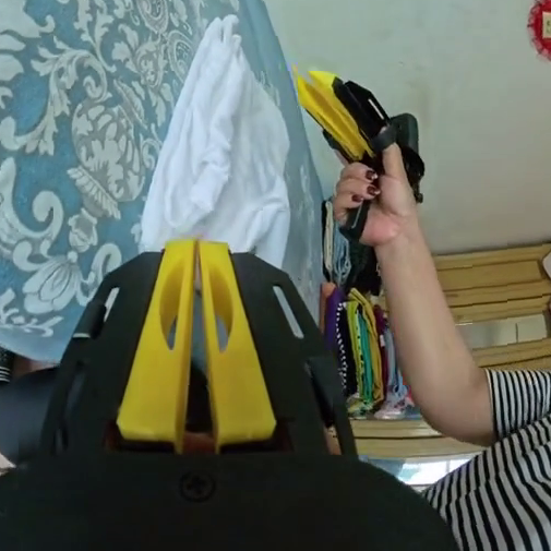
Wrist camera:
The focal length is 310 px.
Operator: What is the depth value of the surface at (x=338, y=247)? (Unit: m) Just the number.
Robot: 1.337
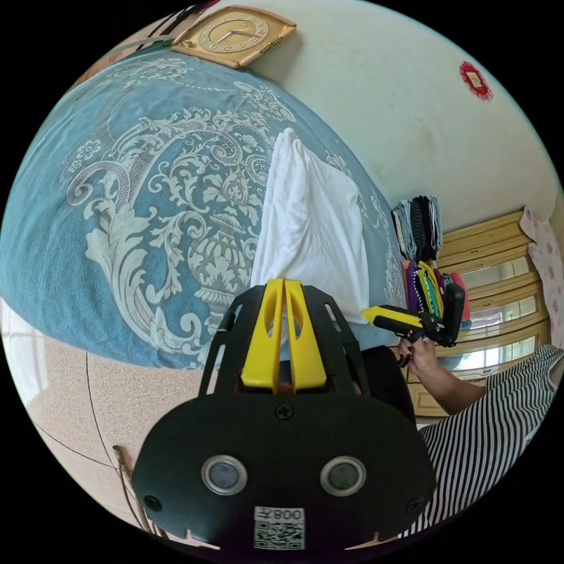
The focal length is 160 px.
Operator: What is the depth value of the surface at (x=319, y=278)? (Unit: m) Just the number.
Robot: 0.265
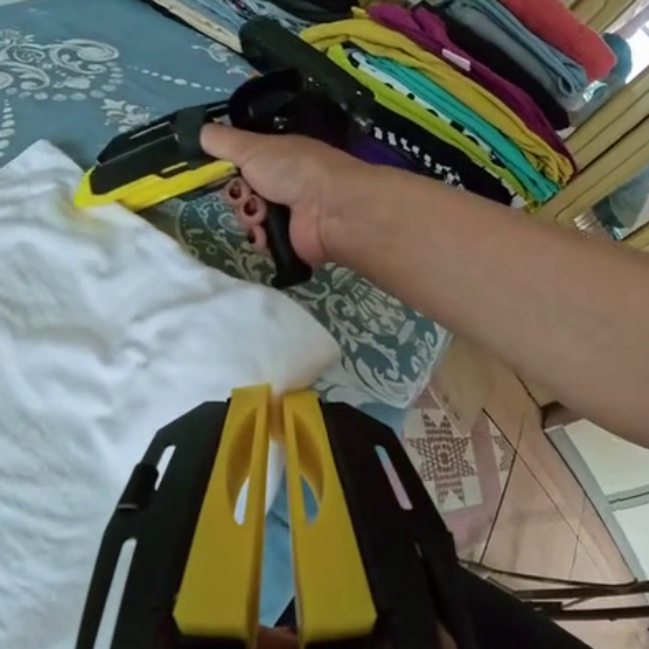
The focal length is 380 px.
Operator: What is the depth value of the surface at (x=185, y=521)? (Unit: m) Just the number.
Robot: 0.069
